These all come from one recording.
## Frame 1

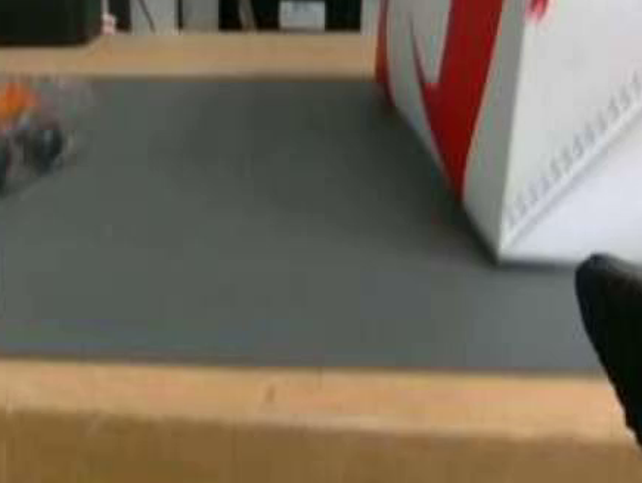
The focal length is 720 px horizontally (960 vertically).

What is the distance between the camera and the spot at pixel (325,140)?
Roughly 16.6in from the viewpoint.
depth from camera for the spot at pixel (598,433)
About 7.7in from the camera.
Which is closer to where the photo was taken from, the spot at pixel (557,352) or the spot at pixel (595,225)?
The spot at pixel (557,352) is nearer the lens.
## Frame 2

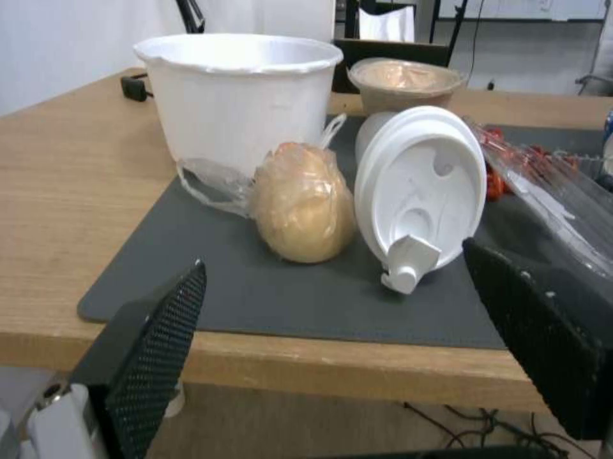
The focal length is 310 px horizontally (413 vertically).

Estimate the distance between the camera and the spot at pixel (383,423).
It's 40.5in away.
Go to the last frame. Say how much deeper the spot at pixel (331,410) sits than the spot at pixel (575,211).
Something like 30.9in.
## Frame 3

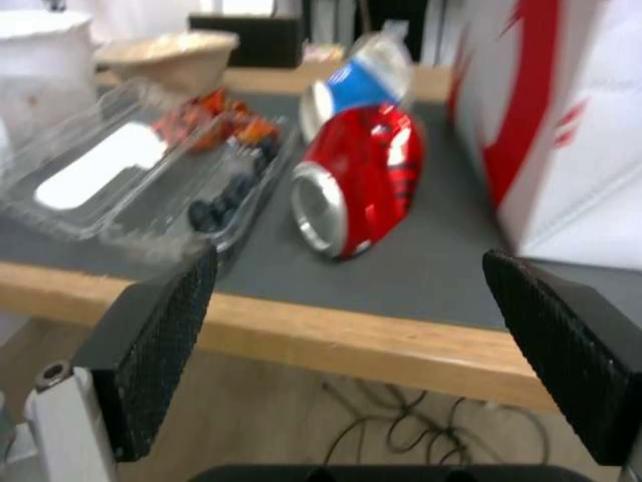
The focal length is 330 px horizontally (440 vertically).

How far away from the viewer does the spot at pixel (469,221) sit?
It's 11.3in away.
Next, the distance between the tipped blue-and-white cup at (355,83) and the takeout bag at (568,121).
Somewhere around 8.9in.
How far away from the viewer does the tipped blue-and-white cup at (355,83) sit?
The depth is 14.9in.
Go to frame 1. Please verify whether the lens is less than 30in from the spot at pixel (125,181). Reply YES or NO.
YES
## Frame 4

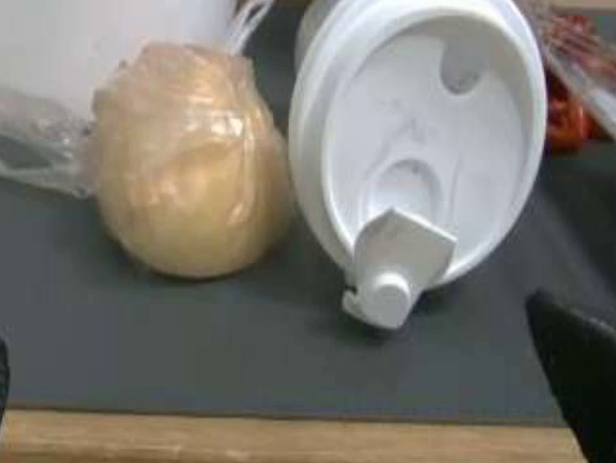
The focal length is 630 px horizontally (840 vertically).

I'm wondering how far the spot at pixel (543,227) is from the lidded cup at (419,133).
Somewhere around 4.2in.
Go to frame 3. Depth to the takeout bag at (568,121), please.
I'd estimate 8.0in.
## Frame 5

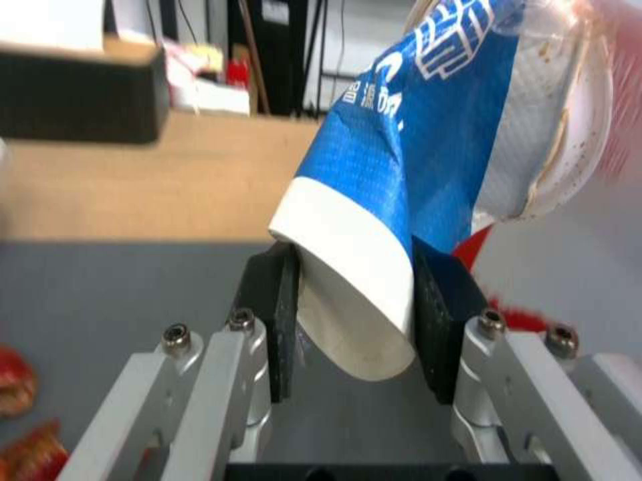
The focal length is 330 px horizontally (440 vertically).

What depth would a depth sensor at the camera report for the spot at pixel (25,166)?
Its depth is about 13.4in.
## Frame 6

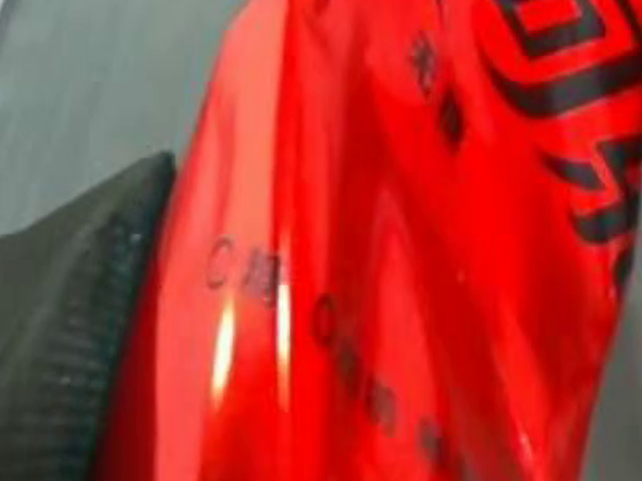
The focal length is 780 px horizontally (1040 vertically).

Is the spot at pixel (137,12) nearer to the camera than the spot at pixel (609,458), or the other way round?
Closer: the spot at pixel (609,458)
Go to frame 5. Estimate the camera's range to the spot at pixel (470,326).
It's about 3.6in away.
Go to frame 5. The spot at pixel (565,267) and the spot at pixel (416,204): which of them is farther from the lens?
I'd go with the spot at pixel (565,267).
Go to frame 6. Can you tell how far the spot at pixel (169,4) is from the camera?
It's 7.2in away.
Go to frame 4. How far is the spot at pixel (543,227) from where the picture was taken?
11.7in.
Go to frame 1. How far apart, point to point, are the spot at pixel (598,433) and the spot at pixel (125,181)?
It's about 9.1in.
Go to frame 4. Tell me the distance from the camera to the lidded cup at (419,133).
It's about 8.6in away.
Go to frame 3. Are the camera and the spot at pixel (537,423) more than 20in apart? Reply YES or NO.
YES
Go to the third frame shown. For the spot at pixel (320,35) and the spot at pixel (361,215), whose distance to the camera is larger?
the spot at pixel (320,35)
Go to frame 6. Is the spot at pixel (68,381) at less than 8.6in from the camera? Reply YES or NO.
YES
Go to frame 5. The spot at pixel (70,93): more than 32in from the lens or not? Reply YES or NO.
NO
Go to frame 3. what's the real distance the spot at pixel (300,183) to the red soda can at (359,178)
They're about 1.7in apart.
